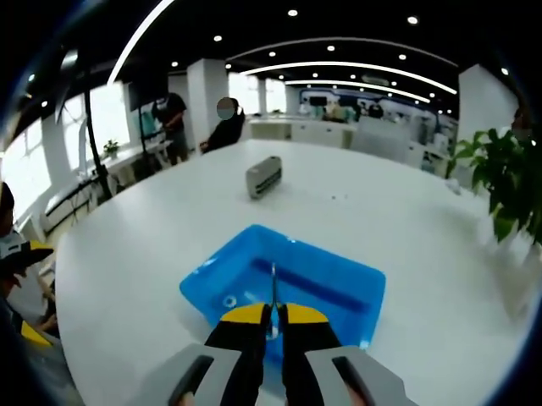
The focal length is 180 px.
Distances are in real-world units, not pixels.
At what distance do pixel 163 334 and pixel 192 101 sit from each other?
431.9 cm

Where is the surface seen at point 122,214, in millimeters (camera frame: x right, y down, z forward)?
(-416, -2, 363)

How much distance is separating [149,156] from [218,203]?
189.7cm

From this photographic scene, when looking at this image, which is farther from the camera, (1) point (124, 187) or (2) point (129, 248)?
(1) point (124, 187)

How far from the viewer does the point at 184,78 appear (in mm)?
3084

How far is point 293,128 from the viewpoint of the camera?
8.031 feet

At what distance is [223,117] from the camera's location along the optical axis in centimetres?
157.7

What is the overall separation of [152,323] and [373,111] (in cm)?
550.5

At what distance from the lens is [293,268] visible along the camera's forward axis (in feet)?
0.68

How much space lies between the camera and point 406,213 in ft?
1.07

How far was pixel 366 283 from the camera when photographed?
15.8cm

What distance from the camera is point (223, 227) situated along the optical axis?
0.31 m

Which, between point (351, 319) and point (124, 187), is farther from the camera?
point (124, 187)

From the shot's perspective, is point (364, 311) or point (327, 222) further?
point (327, 222)

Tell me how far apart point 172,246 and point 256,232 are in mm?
161

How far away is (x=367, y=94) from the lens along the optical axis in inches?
152.41

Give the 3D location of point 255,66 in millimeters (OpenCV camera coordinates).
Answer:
(-509, -4102, 3660)

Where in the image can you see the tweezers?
(273, 290)
